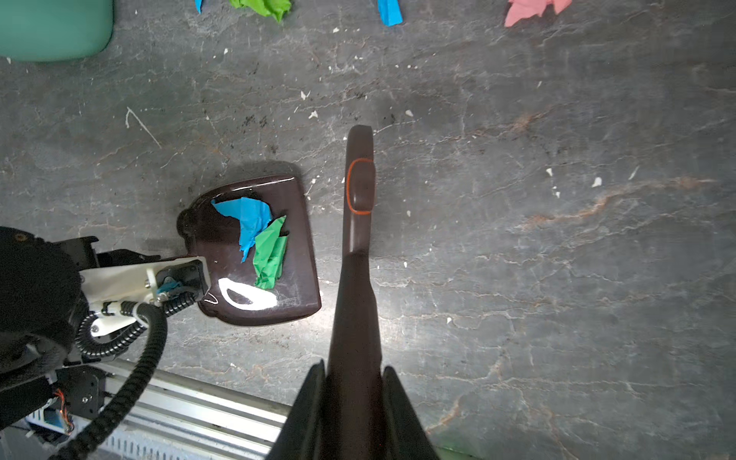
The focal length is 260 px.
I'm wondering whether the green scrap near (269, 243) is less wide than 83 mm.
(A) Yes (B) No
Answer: A
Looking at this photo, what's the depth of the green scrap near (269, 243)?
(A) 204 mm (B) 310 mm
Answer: B
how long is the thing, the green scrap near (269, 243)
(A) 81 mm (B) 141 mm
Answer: A
